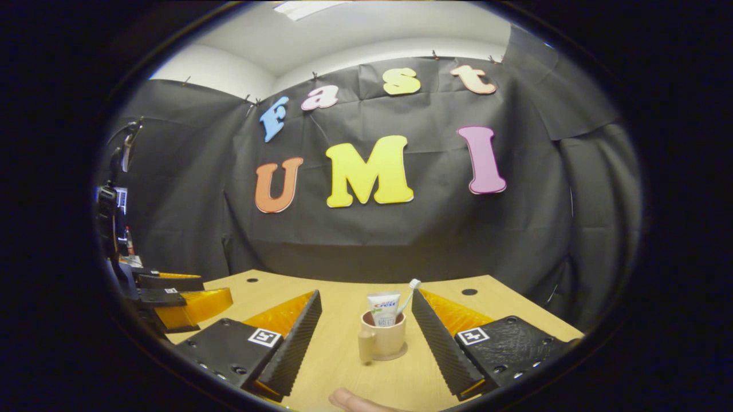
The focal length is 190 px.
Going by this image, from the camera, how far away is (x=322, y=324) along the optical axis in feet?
1.219

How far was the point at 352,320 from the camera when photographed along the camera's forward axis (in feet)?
1.299

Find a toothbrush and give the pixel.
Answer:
(413, 286)

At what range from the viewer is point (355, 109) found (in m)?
0.823

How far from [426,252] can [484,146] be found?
0.506 m

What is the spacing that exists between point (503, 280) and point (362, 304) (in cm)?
54.9

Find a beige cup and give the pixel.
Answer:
(382,341)

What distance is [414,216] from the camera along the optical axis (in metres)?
0.648

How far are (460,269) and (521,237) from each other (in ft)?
0.922

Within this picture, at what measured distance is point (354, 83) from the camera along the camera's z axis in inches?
33.67

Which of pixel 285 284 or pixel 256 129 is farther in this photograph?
pixel 256 129

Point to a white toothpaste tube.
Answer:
[383,308]

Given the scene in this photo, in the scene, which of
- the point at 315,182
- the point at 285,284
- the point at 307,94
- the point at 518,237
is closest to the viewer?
the point at 518,237

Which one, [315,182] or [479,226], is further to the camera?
[315,182]

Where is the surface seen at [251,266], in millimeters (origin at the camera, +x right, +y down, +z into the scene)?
(-676, 369, 859)

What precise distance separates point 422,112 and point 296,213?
0.781m

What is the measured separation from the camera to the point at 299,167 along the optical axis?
33.61 inches

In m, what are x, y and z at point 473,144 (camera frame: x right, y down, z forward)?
(0.392, -0.280, 0.568)

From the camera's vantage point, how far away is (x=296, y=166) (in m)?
0.860

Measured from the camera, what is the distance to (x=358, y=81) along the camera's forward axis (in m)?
0.844
